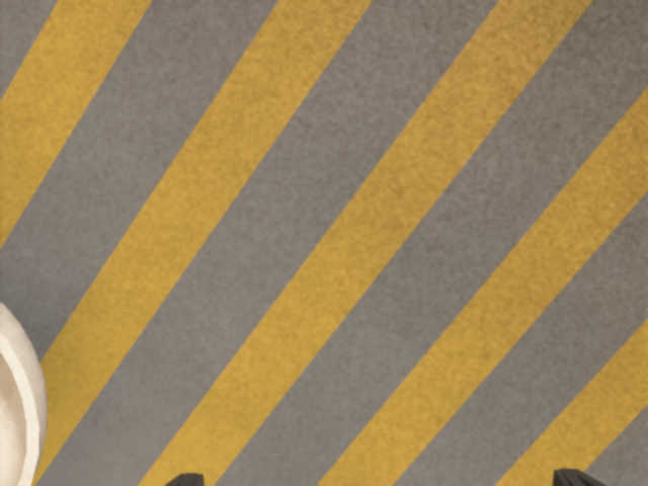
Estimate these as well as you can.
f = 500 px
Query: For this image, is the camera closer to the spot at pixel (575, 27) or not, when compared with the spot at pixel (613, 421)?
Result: Yep.
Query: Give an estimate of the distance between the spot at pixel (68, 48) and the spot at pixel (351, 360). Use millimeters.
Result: 123 millimetres.
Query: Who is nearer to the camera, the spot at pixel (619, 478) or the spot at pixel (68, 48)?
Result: The spot at pixel (68, 48).
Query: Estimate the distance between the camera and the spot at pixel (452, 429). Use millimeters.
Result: 163 millimetres.
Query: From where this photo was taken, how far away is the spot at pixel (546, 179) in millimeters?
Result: 146 millimetres.
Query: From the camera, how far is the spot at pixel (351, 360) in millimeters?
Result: 158 millimetres.
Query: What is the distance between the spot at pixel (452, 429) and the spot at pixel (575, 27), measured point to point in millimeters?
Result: 126 millimetres.
